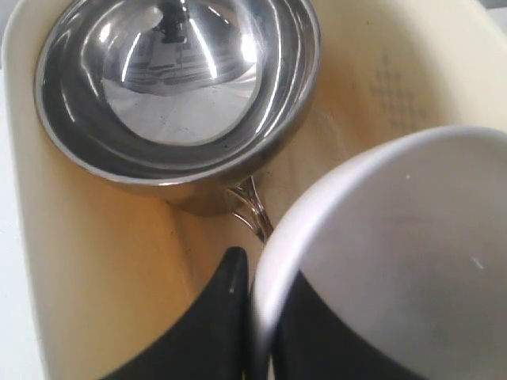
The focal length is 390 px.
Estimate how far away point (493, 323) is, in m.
0.146
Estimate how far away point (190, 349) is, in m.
0.067
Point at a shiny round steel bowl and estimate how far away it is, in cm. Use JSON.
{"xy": [171, 98], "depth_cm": 17.9}
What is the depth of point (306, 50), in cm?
16.1
